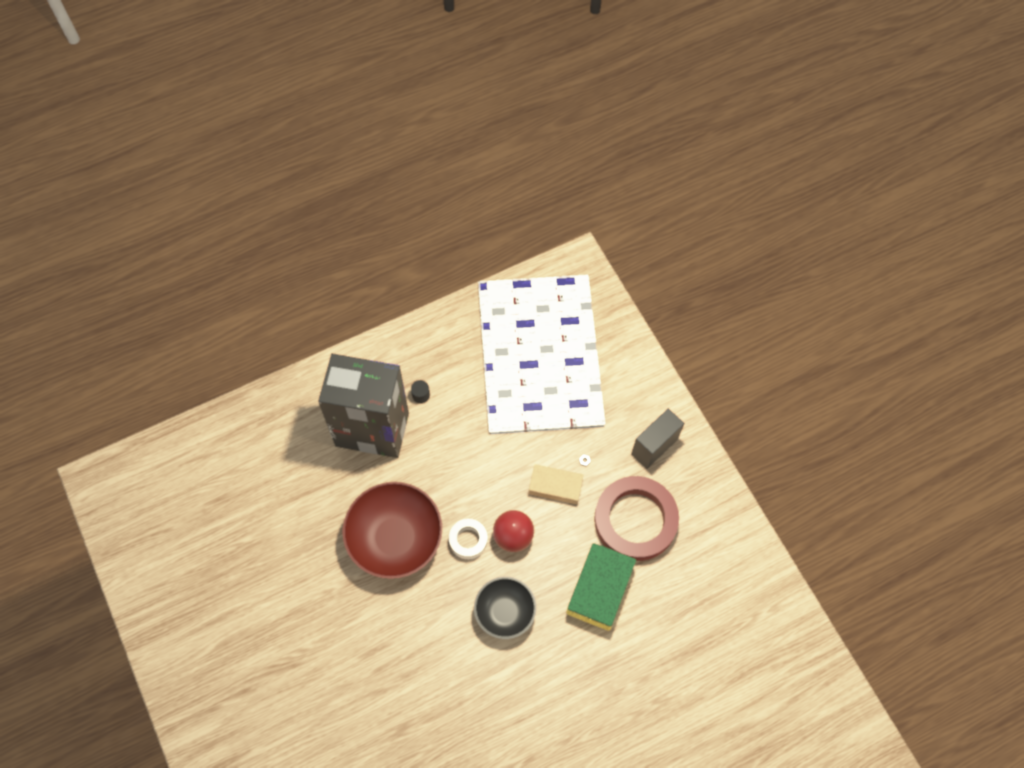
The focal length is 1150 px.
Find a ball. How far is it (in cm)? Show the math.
Position in the image: (513, 530)
Edge pixels: (493, 531), (534, 531)
Span in pixels = 534 - 493 = 41 px
Physical span ~ 5.5 cm
Distance from the camera = focal length * physical span / span in pixels = 1150 * 5.5 / 41 = 154.3 cm
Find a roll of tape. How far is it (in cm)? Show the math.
Position in the image: (468, 526)
Edge pixels: (468, 519), (468, 558)
Span in pixels = 558 - 519 = 39 px
Physical span ~ 5.3 cm
Distance from the camera = focal length * physical span / span in pixels = 1150 * 5.3 / 39 = 156.3 cm
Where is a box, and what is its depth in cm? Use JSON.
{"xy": [364, 405], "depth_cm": 146.5}
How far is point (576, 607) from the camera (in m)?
1.505
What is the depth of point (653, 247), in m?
2.714
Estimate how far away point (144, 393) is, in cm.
255.4
